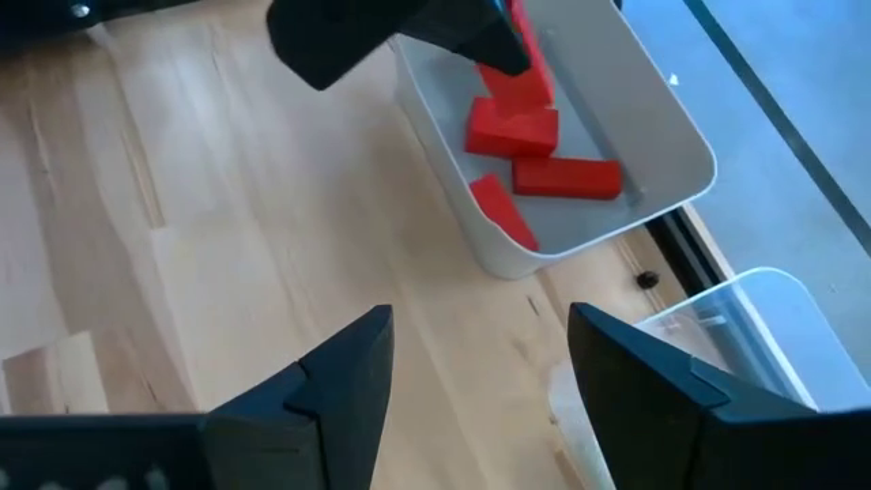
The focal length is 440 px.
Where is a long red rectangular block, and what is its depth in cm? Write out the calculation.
Pixel: (521, 135)
Edges: (468, 124), (557, 137)
Size in pixels = sqrt((557 - 468)^2 + (137 - 124)^2) = 90 px
Real size: about 6.2 cm
Distance = focal length * real size / size in pixels = 440 * 6.2 / 90 = 30.3 cm
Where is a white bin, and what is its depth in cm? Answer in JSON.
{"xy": [623, 120], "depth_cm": 30.5}
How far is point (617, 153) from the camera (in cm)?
32.2
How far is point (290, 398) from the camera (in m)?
0.063
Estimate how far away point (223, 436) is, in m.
0.039
